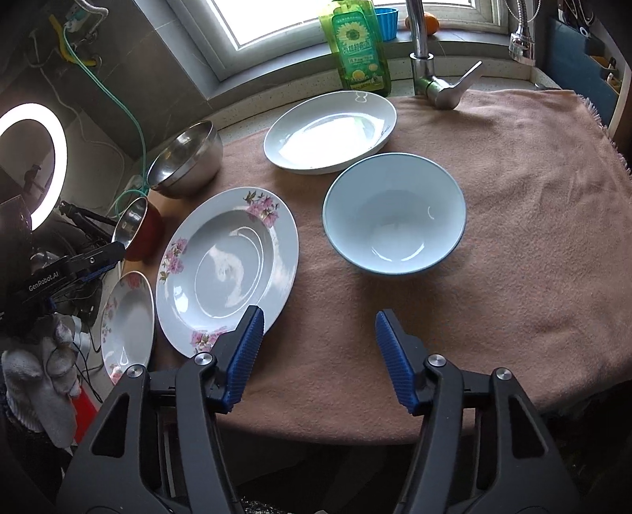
Input: Is the point at (508, 157) set back farther from the camera than the point at (260, 322)? (Y/N)
Output: Y
Input: Estimate how far from the lens the point at (417, 197) is.
Output: 20.2 cm
Input: Is the point at (380, 428) more remote from the camera than the point at (301, 339)? (Y/N)
Output: N
Input: From where this photo was taken, how far away is the point at (379, 253)?
Output: 20.8 cm
